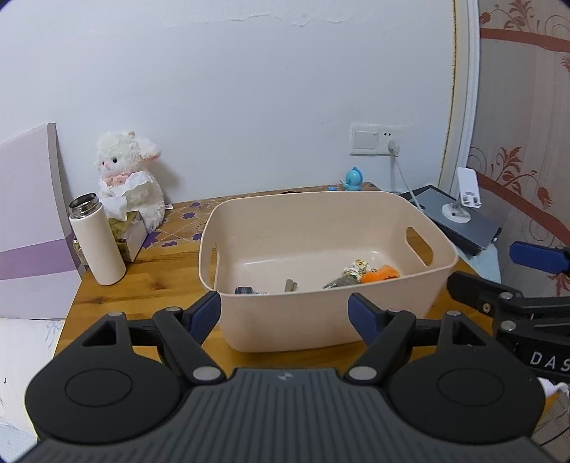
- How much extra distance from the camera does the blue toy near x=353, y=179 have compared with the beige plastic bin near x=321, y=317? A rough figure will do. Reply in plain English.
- It's 421 millimetres deeper.
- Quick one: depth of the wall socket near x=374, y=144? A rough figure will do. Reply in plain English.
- Looks like 726 millimetres.
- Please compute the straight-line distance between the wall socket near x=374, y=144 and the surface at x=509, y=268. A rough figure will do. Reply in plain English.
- Just about 618 millimetres.
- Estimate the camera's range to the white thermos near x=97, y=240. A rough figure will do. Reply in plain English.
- Estimated at 350 millimetres.
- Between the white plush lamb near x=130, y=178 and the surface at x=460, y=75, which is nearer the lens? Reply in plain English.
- The white plush lamb near x=130, y=178, it seems.
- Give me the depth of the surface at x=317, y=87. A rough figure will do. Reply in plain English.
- Maybe 602 millimetres.
